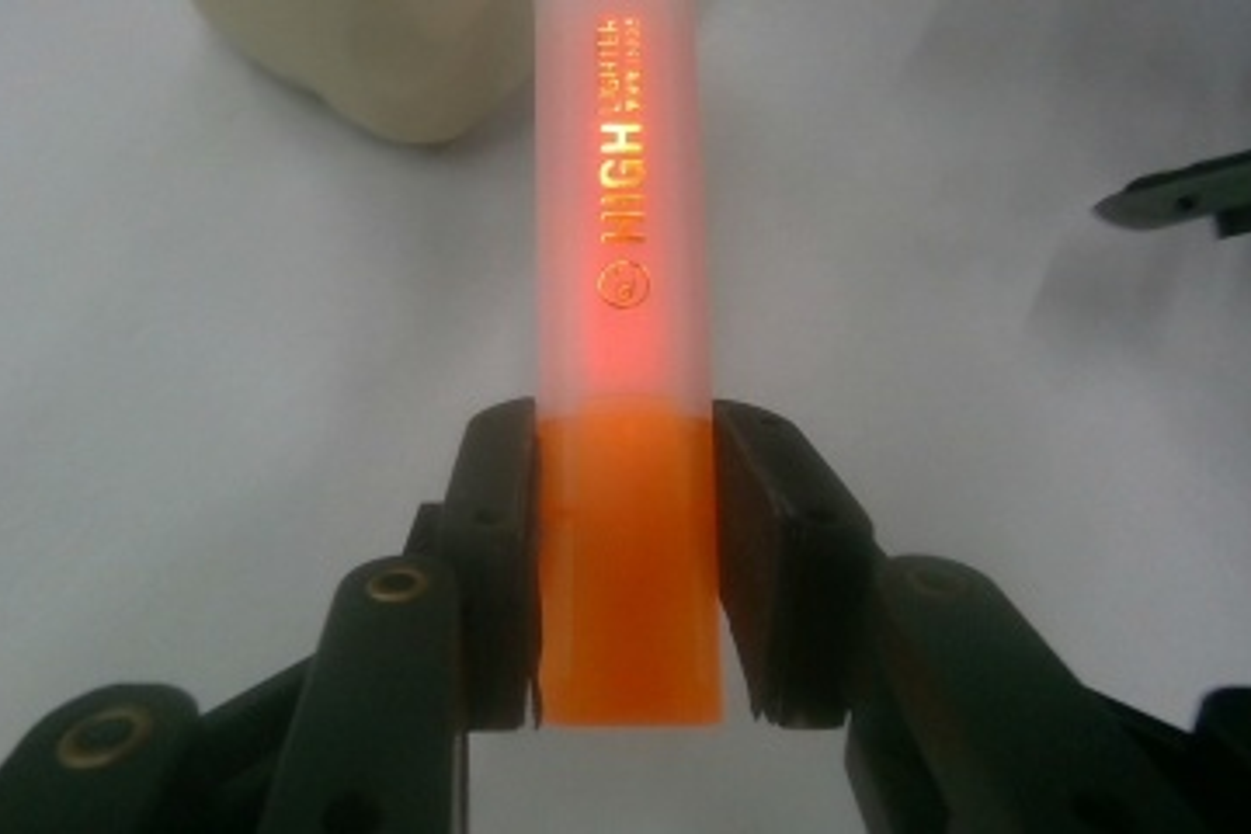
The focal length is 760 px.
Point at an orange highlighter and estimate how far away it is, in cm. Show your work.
Location: (627, 505)
Edge pixels: (541, 363), (708, 362)
Size in pixels = sqrt((708 - 541)^2 + (363 - 362)^2) = 167 px
Actual size ≈ 1.9 cm
Depth = focal length * actual size / size in pixels = 760 * 1.9 / 167 = 8.6 cm
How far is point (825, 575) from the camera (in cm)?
7.1
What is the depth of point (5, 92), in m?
0.172
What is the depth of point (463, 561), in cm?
7.2
